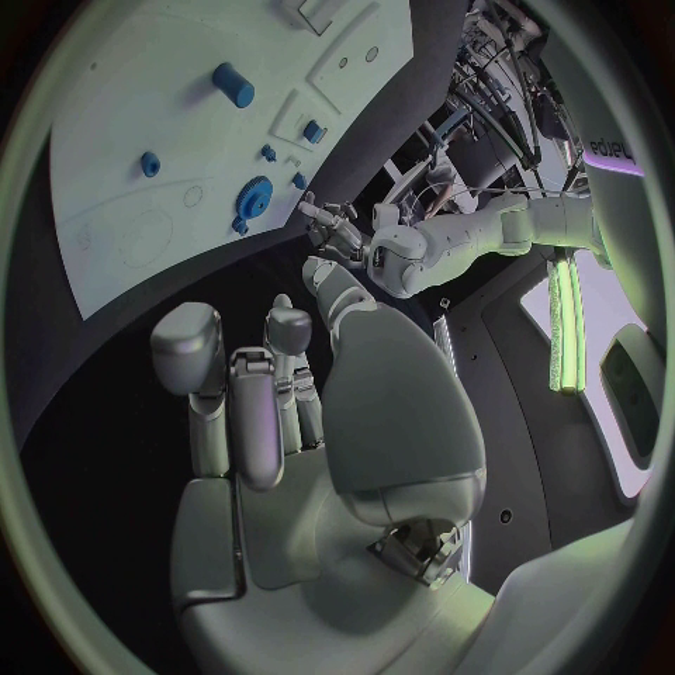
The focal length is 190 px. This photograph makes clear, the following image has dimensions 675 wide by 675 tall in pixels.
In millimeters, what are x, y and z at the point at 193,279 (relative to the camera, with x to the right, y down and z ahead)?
(-236, -79, 267)

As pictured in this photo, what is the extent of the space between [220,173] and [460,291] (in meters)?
3.08

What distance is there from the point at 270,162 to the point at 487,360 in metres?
2.10

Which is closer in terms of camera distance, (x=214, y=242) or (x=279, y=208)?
(x=214, y=242)

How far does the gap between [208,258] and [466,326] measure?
260.6 centimetres

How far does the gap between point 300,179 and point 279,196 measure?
0.149 feet

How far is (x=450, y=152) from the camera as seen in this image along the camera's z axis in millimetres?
989

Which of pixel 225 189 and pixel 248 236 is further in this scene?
pixel 248 236

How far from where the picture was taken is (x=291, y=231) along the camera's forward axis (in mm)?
482

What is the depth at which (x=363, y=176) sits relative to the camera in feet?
1.78

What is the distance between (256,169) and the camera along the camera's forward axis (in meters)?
0.20

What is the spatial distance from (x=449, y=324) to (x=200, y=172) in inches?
113.53

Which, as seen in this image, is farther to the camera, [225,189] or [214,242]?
[214,242]

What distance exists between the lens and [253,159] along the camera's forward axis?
7.18 inches

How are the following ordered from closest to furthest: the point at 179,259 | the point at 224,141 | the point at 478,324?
the point at 224,141 → the point at 179,259 → the point at 478,324

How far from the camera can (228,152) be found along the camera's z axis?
145mm

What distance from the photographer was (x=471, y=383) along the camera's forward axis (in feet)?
4.96

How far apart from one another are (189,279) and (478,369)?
7.034 feet

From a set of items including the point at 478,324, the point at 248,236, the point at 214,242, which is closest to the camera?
the point at 214,242

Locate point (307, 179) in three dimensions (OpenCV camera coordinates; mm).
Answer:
(-48, -243, 316)

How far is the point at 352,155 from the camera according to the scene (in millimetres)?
368

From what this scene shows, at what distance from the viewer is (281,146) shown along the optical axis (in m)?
0.20

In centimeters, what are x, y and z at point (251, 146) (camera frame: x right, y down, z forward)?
(-9.2, -17.4, 16.3)
